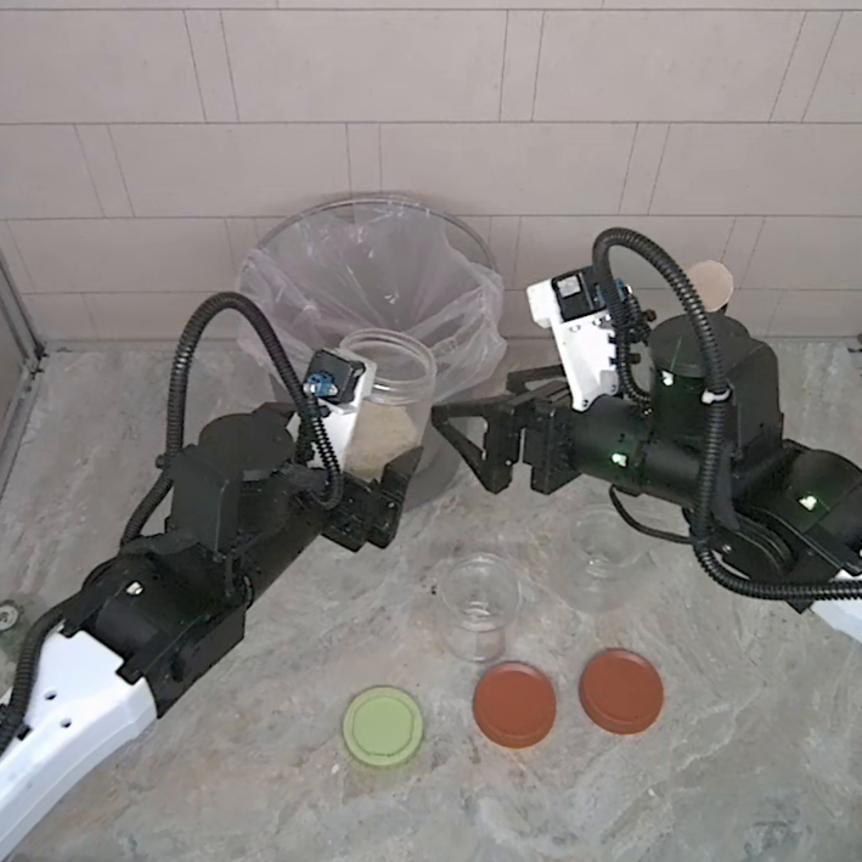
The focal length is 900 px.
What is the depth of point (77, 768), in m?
0.48
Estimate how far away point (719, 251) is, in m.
1.16
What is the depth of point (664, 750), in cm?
87.6
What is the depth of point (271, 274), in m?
0.95
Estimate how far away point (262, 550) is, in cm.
57.2
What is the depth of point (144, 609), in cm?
51.0
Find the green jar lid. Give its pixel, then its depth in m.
(381, 726), 0.878 m
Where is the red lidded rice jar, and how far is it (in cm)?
(480, 598), 97.8 cm
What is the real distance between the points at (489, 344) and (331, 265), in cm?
24.0
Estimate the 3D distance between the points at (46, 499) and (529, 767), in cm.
62.7
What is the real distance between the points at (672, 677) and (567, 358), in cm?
47.6
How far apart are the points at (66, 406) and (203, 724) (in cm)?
47.6
